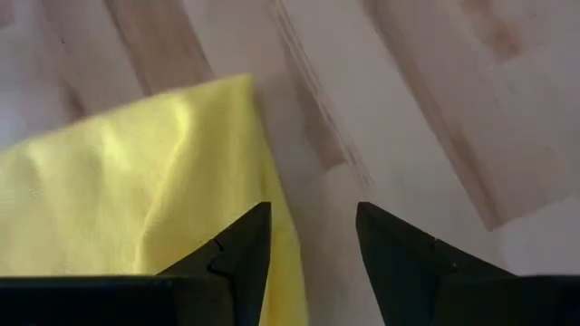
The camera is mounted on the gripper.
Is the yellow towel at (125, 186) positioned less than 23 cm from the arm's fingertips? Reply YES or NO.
YES
